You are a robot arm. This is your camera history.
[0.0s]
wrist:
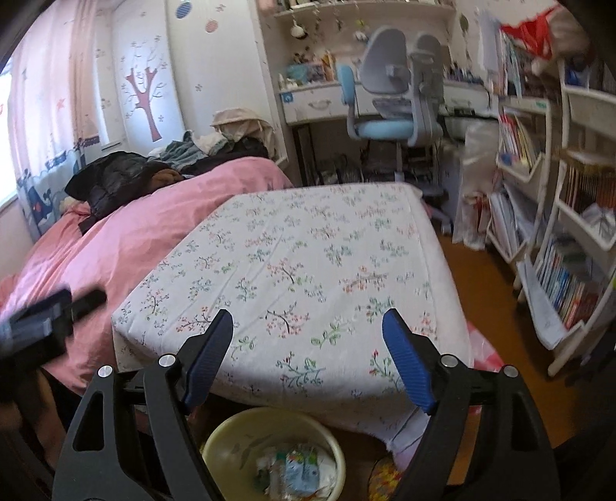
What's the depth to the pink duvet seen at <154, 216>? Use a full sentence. The pink duvet seen at <154, 216> has a depth from the camera of 518 millimeters.
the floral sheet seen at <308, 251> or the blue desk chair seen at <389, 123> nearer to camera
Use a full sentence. Between the blue desk chair seen at <389, 123> and the floral sheet seen at <308, 251>, the nearer to the camera turns out to be the floral sheet.
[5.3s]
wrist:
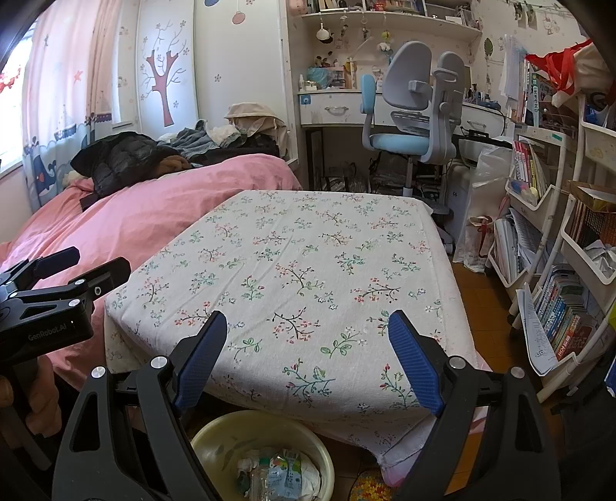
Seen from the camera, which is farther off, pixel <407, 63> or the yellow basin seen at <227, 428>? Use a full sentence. Between pixel <407, 63> and the yellow basin seen at <227, 428>, the one lying at greater depth is pixel <407, 63>.
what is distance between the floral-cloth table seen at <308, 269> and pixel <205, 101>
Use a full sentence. As the crow flies, the floral-cloth table seen at <308, 269> to pixel <205, 101> is 1449 millimeters.
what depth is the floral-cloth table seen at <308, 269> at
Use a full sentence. Relative to the camera, the floral-cloth table seen at <308, 269> sits at a depth of 327 millimeters.
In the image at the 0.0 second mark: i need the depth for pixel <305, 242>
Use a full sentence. Measured from the camera, pixel <305, 242> is 386 millimeters away.
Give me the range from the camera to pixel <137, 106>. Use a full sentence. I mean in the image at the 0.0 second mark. Relative to the camera, pixel <137, 106> sits at a depth of 1172 millimeters.
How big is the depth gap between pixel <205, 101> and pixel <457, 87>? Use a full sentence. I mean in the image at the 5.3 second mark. Measured from the camera, pixel <205, 101> sits behind pixel <457, 87> by 611 millimeters.
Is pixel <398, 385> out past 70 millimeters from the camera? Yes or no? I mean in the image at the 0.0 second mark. yes
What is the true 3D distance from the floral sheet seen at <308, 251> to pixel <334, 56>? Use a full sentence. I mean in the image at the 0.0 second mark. Pixel <334, 56> lies at a distance from the floral sheet seen at <308, 251> of about 1698 millimeters.
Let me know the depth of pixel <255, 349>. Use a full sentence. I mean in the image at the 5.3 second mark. Seen from the camera, pixel <255, 349> lies at a depth of 212 millimeters.
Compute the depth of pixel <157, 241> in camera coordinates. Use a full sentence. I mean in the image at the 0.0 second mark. The scene depth at pixel <157, 241> is 449 millimeters.
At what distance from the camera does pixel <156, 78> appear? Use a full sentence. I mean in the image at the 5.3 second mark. The distance between the lens and pixel <156, 78> is 1113 millimeters.
